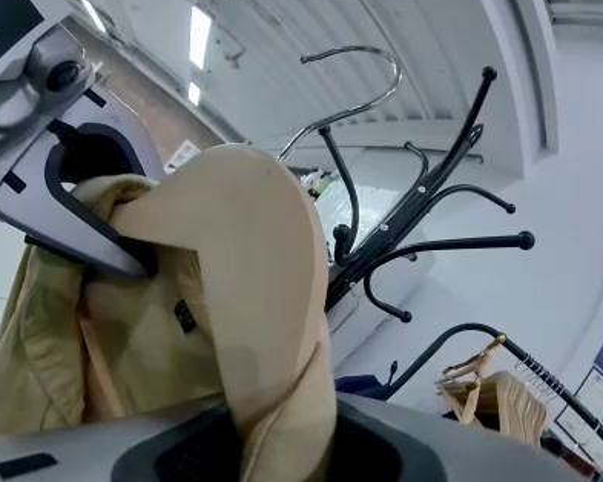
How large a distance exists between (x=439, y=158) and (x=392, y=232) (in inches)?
52.50

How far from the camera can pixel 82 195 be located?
0.100 meters

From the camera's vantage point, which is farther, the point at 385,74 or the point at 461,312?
the point at 385,74

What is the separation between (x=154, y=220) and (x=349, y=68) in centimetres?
202.9

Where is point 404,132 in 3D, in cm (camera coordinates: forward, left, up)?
(162.2, -76.4, 81.7)

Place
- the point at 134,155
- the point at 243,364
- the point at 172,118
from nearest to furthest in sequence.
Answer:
1. the point at 243,364
2. the point at 134,155
3. the point at 172,118

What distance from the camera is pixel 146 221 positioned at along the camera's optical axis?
10.9 centimetres

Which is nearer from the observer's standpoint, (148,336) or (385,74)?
(148,336)

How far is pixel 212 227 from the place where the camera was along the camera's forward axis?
0.092 m

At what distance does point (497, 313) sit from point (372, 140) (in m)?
1.669

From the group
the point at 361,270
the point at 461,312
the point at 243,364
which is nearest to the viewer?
the point at 243,364

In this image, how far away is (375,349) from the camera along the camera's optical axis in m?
0.821

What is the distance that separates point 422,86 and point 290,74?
1.451 metres

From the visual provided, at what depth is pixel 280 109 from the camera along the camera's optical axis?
3056 mm

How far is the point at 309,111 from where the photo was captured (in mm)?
2653

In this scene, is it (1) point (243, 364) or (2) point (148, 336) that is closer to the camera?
(1) point (243, 364)

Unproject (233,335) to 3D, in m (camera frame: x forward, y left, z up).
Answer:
(0.076, 0.024, -0.034)

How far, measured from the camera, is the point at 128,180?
108 mm

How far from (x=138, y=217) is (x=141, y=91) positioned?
5.700 m

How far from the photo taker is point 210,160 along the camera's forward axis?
10.2cm

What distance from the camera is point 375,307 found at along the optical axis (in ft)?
2.615

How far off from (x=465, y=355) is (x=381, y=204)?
584mm

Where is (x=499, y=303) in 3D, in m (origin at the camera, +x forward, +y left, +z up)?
(0.672, -0.709, -0.197)
